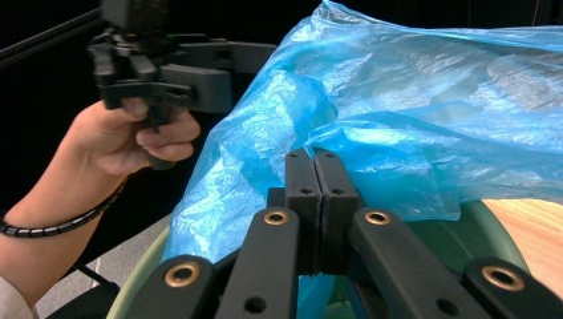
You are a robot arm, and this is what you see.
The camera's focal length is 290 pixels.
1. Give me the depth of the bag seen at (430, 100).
~16 cm.
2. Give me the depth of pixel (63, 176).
~28 cm.
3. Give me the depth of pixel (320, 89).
~17 cm.
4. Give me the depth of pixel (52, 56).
~89 cm.
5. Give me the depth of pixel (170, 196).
~132 cm.
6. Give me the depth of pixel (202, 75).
~16 cm.
